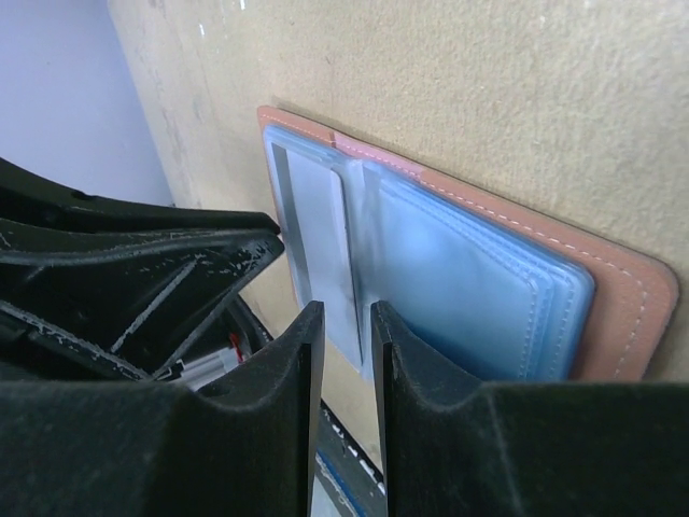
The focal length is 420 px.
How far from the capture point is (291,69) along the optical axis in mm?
152

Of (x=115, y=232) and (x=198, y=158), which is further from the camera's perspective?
(x=198, y=158)

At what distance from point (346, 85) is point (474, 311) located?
0.075 m

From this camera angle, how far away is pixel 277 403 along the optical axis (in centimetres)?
6.3

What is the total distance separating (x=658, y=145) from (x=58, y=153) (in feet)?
2.271

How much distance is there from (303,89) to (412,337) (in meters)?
0.097

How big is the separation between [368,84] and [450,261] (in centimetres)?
5.4

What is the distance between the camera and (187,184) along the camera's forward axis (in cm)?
46.2

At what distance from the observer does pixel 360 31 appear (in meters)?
0.111

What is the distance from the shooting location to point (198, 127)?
0.316 meters

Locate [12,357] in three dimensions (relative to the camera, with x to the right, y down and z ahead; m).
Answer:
(-0.120, 0.033, 0.148)

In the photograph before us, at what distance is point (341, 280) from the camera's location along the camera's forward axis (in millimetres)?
157

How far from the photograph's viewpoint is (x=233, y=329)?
44.7 centimetres

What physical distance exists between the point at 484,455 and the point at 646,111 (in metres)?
0.055

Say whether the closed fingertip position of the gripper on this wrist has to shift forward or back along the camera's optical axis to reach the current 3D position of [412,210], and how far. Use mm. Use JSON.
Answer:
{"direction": "back", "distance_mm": 40}

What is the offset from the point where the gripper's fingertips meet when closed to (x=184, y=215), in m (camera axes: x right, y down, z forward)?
(-0.069, -0.036, 0.028)

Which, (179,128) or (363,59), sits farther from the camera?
(179,128)

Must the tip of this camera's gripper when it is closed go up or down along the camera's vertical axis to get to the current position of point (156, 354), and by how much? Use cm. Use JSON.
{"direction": "down", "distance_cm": 2.2}

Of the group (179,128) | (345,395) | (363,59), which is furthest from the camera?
(179,128)

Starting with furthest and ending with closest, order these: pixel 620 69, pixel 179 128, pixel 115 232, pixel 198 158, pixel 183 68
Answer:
1. pixel 179 128
2. pixel 198 158
3. pixel 183 68
4. pixel 115 232
5. pixel 620 69

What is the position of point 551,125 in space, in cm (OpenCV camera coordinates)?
(3.5, -2.4, 7.4)

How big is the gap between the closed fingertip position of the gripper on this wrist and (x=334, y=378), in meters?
0.106

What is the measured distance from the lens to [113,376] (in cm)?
16.6

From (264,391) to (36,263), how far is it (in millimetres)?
112

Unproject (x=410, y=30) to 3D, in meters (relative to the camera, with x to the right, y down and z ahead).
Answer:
(0.013, -0.053, 0.095)

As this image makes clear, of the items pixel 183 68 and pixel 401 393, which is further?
pixel 183 68

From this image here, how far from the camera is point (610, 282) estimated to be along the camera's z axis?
2.92 inches
